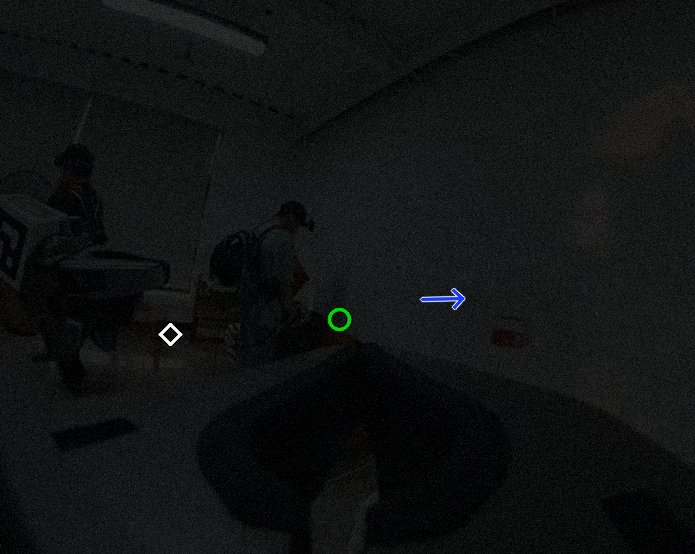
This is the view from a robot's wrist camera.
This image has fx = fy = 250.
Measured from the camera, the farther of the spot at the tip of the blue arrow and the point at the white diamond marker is the point at the white diamond marker.
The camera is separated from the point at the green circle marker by 2.17 m.
